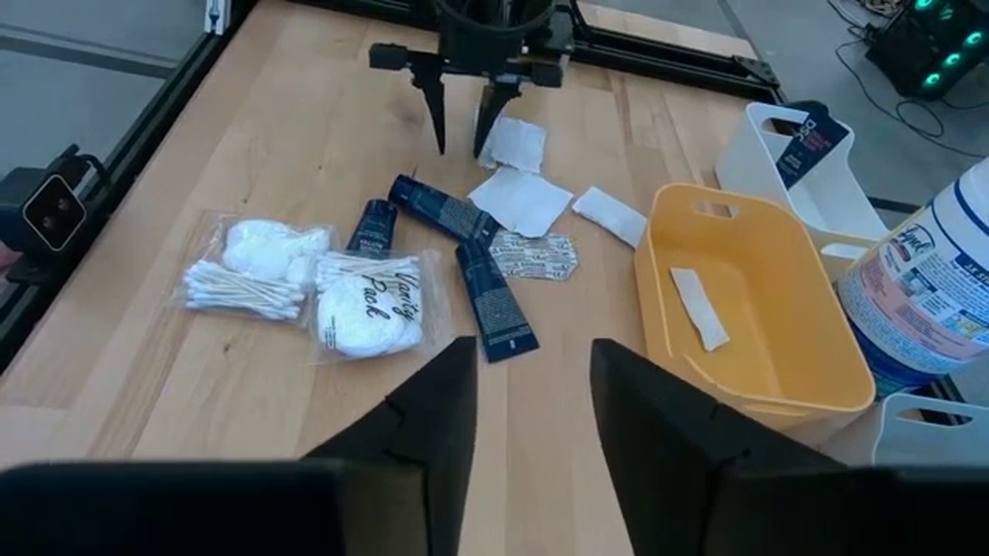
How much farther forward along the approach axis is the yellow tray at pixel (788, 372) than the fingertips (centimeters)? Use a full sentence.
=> The fingertips would come level with the yellow tray at pixel (788, 372) after a forward move of 27.1 cm.
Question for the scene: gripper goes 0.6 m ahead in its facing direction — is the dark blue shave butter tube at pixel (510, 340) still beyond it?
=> no
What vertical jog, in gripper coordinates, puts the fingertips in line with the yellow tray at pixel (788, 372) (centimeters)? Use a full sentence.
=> For the arm to point straight at the yellow tray at pixel (788, 372), its up/down shift in the gripper's frame is 17.1 cm down.
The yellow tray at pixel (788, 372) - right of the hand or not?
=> yes
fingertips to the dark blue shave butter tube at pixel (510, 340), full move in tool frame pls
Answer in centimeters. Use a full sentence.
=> Measured from the fingertips in the gripper frame, the dark blue shave butter tube at pixel (510, 340) lies 0.4 cm to the right, 13.4 cm down and 26.0 cm forward.
